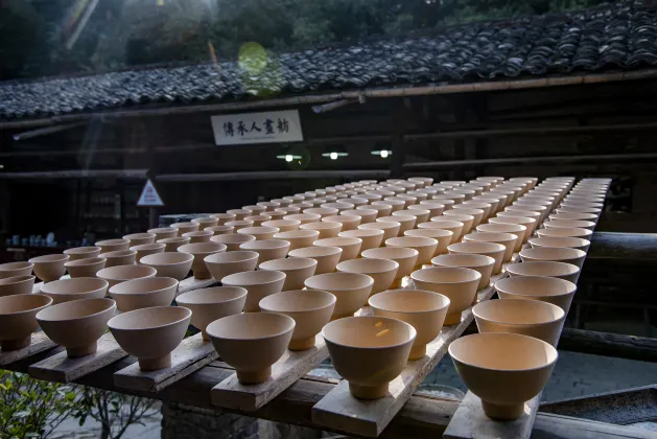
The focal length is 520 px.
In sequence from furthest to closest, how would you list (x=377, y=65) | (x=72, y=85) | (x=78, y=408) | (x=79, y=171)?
(x=72, y=85) → (x=79, y=171) → (x=377, y=65) → (x=78, y=408)

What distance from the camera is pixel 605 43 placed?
19.9 ft

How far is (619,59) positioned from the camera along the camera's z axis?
200 inches

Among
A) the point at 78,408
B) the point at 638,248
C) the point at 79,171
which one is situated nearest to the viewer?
the point at 638,248

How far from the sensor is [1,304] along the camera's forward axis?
1.62m

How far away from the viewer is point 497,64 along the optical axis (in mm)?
5883

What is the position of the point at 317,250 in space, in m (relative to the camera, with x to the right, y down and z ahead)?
(-0.05, 0.13, 2.12)

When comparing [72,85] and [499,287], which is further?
[72,85]

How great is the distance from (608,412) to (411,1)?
63.7ft

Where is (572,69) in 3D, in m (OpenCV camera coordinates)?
(2.46, -1.51, 5.22)

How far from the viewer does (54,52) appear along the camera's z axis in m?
21.8

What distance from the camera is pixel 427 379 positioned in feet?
23.1

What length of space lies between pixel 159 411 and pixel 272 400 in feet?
20.3

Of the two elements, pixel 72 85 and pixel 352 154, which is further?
pixel 72 85

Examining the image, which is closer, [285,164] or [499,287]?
[499,287]

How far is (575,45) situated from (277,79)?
375cm

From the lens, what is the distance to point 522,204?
335cm

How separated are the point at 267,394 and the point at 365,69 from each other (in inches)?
252

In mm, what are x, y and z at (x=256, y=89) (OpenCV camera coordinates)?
(-921, -1661, 6621)

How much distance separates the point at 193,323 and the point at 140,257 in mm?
981

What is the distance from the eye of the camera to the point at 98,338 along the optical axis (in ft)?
4.78

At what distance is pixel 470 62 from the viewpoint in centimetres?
617

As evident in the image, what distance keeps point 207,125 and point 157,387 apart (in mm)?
8189
